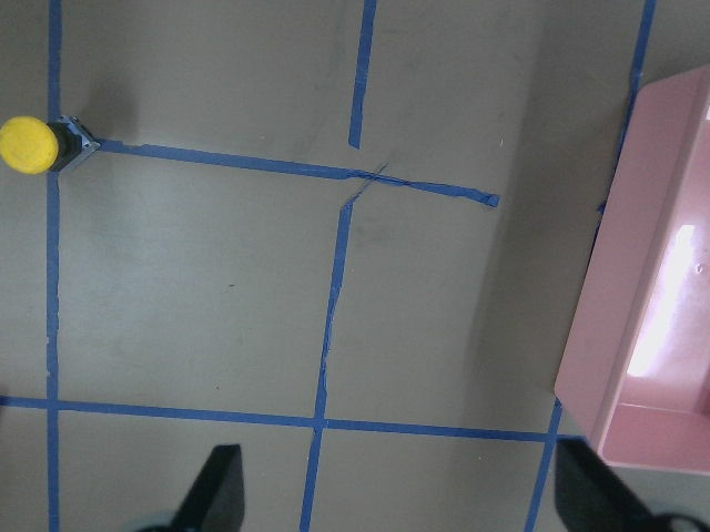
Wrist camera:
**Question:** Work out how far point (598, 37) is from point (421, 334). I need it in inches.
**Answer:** 12 inches

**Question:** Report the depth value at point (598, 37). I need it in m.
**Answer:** 0.44 metres

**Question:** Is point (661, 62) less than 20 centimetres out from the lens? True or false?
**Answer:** False

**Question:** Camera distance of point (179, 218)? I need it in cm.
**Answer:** 45 centimetres

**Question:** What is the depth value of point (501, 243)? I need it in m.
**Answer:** 0.48 metres

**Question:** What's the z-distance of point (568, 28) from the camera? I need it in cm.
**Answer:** 44 centimetres

